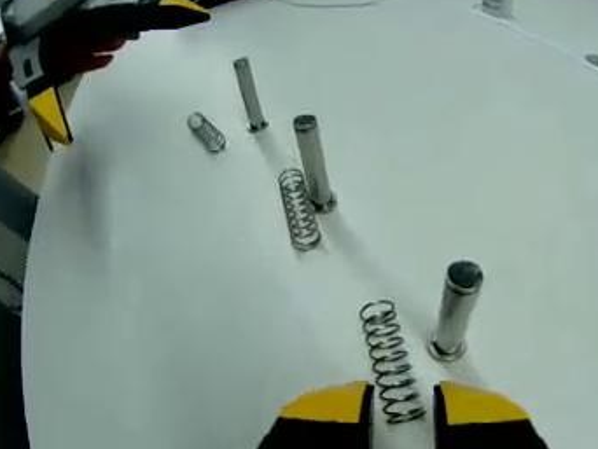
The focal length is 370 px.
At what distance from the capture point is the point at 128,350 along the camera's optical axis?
0.175 metres

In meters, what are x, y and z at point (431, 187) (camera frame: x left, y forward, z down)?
(-0.076, 0.203, -0.021)

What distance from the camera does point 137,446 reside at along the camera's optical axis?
5.52 inches

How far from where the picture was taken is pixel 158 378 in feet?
0.531

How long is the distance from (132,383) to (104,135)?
27.4cm

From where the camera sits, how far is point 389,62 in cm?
32.2

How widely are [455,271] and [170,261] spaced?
0.536 ft

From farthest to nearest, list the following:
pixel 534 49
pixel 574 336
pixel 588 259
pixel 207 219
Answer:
pixel 534 49 > pixel 207 219 > pixel 588 259 > pixel 574 336

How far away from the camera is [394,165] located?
22.2 cm

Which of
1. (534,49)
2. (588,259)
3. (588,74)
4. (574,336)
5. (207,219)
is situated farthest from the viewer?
(534,49)

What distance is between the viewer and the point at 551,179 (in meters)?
0.187

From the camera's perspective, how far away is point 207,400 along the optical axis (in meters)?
0.150

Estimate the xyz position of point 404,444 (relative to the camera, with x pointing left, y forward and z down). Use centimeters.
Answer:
(-3.5, 12.0, 8.6)

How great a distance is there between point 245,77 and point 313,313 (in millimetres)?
169

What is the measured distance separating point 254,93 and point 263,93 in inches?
2.53

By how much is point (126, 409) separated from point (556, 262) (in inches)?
9.04

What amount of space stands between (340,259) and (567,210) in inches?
5.25

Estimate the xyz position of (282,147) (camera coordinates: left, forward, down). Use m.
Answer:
(0.013, 0.257, -0.053)

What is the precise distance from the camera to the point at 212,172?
0.255 metres

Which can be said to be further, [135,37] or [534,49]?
[534,49]

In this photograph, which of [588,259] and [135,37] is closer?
[588,259]

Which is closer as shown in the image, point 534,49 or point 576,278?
point 576,278

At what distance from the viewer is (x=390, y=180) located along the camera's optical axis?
0.213m
